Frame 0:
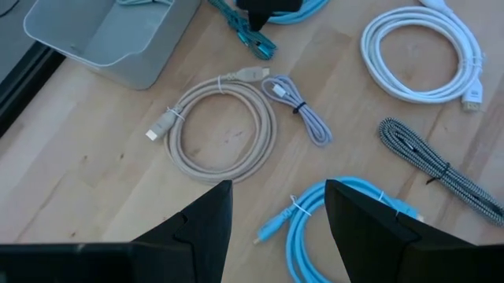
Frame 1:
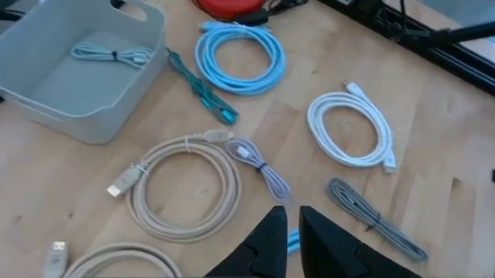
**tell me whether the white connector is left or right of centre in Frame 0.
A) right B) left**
A)

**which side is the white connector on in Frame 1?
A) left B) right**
A)

